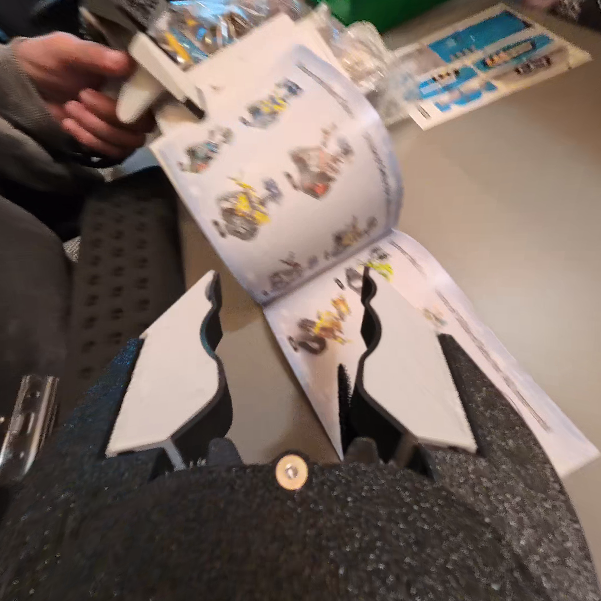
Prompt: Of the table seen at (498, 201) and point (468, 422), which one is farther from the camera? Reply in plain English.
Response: Depth comparison of point (468, 422) and the table seen at (498, 201): the farther is the table seen at (498, 201).

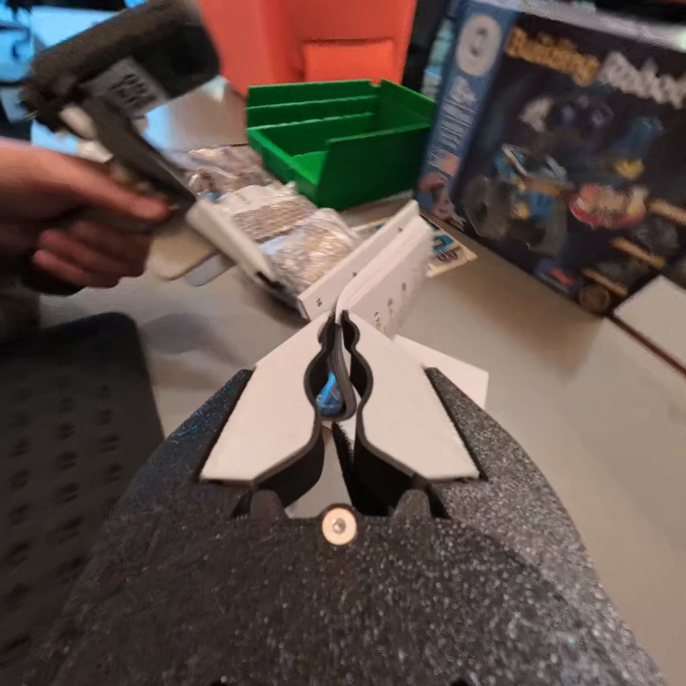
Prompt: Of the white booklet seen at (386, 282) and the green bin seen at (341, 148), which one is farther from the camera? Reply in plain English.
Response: Depth comparison of the green bin seen at (341, 148) and the white booklet seen at (386, 282): the farther is the green bin.

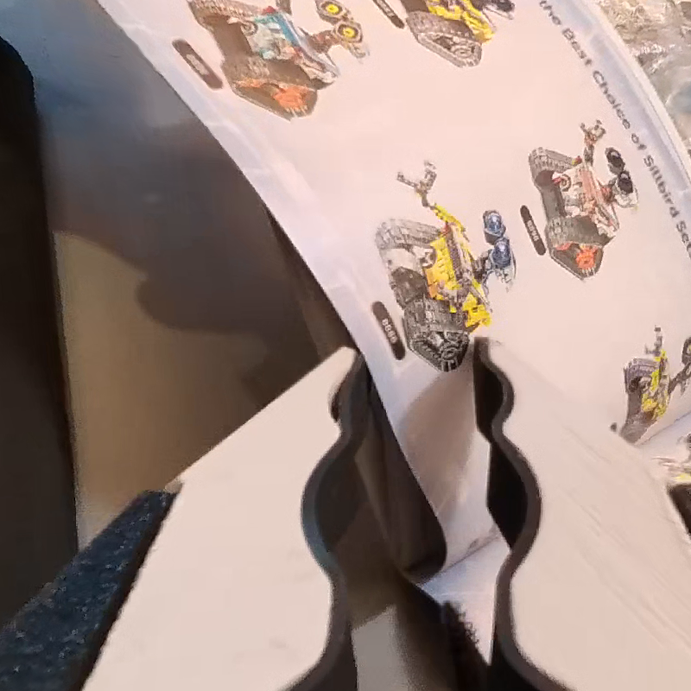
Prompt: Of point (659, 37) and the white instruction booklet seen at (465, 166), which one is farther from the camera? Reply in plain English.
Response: Depth comparison of the white instruction booklet seen at (465, 166) and point (659, 37): the farther is point (659, 37).

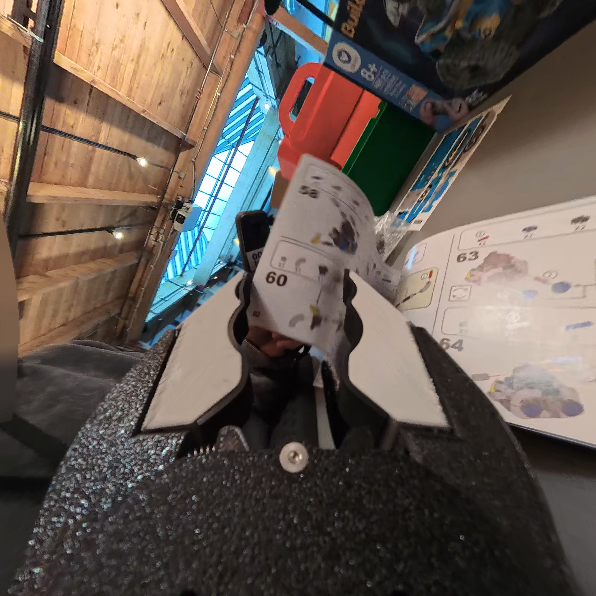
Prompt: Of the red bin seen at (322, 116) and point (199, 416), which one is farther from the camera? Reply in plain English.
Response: Depth comparison of point (199, 416) and the red bin seen at (322, 116): the farther is the red bin seen at (322, 116).

